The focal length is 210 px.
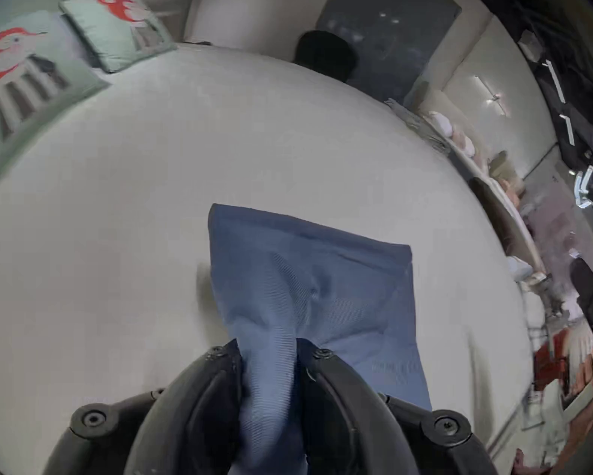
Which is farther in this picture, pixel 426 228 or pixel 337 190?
pixel 426 228

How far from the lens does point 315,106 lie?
48.8 cm

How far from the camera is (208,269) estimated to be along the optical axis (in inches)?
6.61

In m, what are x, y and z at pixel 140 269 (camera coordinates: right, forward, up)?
(-0.129, 0.144, -0.025)

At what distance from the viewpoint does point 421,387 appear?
15.9 centimetres

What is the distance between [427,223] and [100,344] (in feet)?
1.597

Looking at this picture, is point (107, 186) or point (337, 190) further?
point (337, 190)

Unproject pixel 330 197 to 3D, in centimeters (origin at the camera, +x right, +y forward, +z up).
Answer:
(4.6, 27.9, 5.4)

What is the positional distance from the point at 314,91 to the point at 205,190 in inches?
23.33

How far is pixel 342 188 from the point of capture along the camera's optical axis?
0.989 feet

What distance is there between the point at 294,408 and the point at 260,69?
33.32 inches

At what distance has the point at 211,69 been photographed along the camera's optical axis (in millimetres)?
462

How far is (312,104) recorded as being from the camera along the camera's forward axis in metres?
0.491

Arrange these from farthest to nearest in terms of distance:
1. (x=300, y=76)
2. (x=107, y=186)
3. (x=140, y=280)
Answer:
(x=300, y=76)
(x=107, y=186)
(x=140, y=280)

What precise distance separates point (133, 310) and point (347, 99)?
867 mm

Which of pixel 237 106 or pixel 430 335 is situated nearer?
pixel 430 335

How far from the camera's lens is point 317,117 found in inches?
17.28

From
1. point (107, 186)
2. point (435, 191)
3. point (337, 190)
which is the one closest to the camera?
point (107, 186)

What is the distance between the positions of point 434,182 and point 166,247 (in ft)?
2.150

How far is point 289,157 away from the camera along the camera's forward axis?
0.978 ft

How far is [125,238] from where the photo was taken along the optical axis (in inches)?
5.92

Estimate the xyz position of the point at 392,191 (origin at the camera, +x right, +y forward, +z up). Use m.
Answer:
(0.176, 0.365, 0.086)

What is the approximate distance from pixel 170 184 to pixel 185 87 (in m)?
0.327
